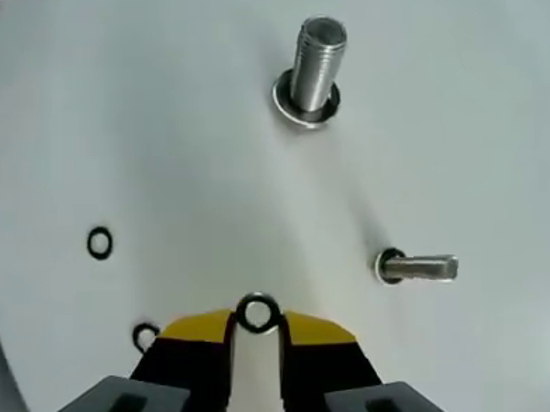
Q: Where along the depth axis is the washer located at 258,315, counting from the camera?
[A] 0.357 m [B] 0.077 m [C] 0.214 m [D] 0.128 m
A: [D] 0.128 m
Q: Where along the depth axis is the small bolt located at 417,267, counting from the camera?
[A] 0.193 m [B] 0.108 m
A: [B] 0.108 m
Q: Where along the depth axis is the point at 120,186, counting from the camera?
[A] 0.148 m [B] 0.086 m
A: [A] 0.148 m
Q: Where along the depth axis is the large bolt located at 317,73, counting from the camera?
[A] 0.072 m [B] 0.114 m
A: [B] 0.114 m
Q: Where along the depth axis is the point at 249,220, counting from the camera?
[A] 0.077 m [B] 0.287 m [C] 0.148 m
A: [C] 0.148 m
